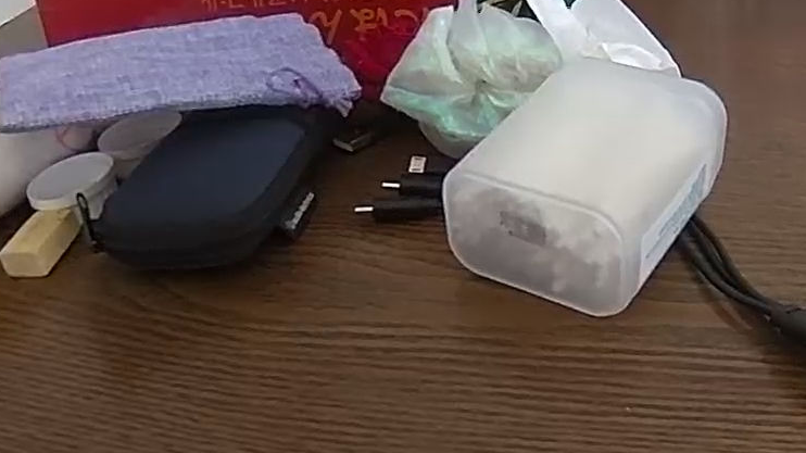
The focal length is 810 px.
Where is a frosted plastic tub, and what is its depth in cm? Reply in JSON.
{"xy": [591, 191], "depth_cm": 22.4}
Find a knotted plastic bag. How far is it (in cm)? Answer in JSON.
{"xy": [482, 61], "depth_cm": 27.6}
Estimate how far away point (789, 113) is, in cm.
35.0
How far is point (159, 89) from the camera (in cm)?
27.8
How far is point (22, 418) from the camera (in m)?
0.214
